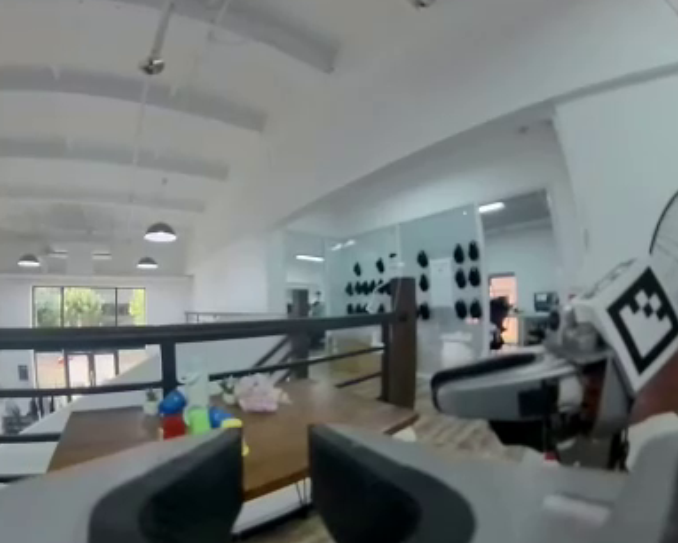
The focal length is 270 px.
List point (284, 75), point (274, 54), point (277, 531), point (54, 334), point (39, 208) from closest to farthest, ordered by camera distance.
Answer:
point (54, 334) < point (277, 531) < point (274, 54) < point (284, 75) < point (39, 208)

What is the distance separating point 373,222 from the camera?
4.570m

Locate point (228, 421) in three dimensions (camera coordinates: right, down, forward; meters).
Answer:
(-0.251, 0.360, 0.540)

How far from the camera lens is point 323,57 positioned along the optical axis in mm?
2507

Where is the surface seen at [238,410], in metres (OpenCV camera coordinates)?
(-0.321, 0.472, 0.782)

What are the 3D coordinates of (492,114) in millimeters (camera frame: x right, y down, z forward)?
(999, -981, 1543)

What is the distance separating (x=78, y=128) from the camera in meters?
2.374

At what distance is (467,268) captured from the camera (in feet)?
11.707

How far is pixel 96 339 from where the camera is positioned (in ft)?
2.226

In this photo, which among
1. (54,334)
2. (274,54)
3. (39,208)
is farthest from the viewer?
(39,208)

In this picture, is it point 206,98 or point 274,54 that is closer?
point 274,54

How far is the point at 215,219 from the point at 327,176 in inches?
116.20

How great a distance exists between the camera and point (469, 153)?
3342mm

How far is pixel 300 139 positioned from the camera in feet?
9.731

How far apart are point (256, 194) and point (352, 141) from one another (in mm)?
1814

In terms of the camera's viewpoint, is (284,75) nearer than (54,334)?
No

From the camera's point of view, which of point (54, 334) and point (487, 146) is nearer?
point (54, 334)

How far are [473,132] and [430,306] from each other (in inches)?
104.13

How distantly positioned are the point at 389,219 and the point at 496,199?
1.609m

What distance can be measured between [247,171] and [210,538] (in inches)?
172.17

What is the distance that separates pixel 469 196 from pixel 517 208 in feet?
2.519

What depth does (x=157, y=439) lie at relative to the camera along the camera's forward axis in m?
0.517

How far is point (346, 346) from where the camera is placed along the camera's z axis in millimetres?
4085
